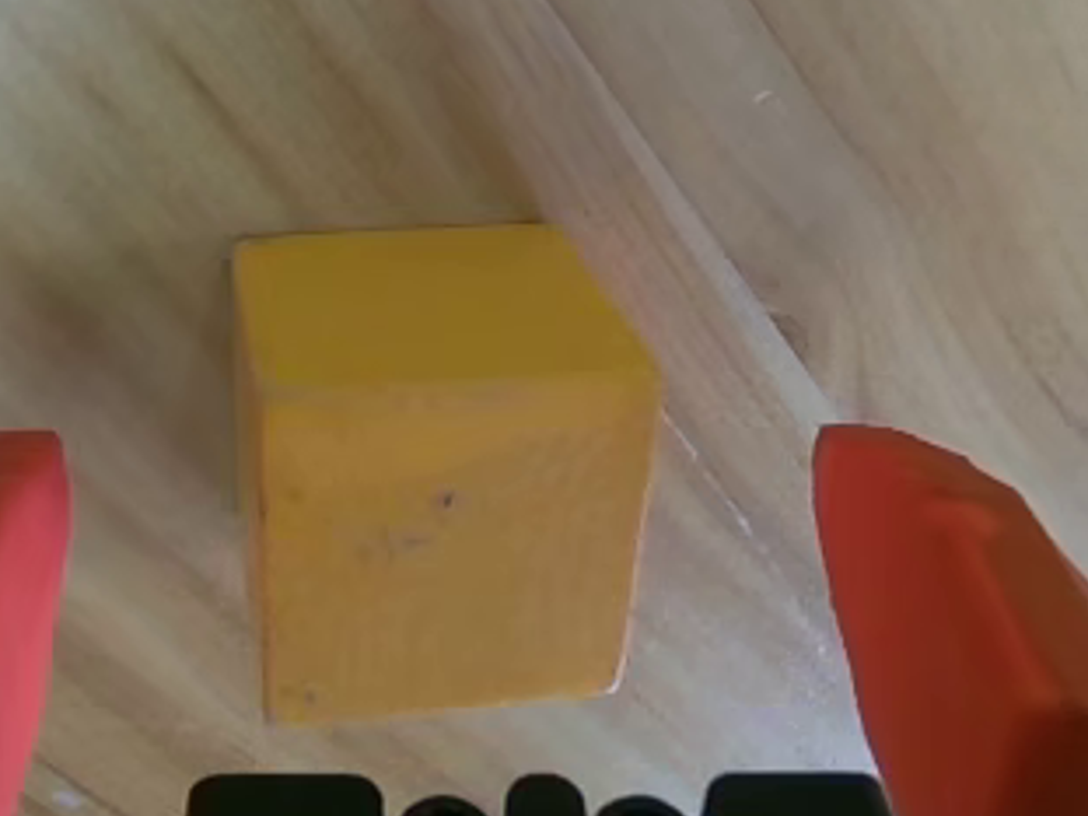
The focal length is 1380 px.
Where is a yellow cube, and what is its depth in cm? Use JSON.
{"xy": [432, 474], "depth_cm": 13.0}
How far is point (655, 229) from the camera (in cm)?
16.7
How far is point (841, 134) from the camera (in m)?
0.166
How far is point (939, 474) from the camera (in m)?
0.131
